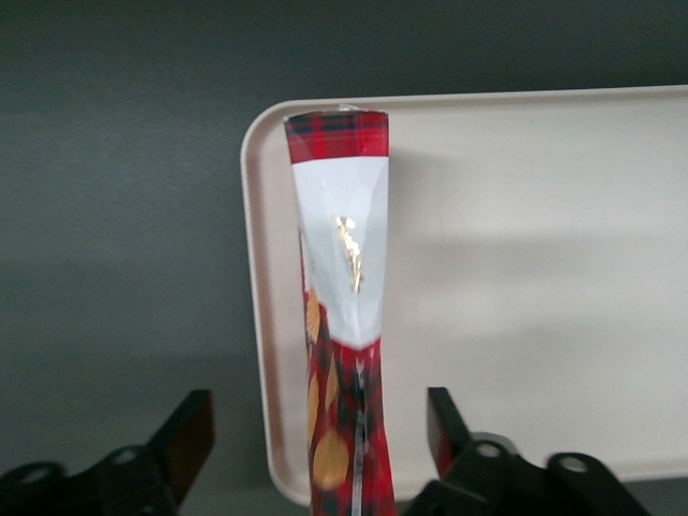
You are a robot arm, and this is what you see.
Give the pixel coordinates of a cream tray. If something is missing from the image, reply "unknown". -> (536, 269)
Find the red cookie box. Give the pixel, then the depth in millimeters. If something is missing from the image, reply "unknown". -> (338, 238), 153 mm
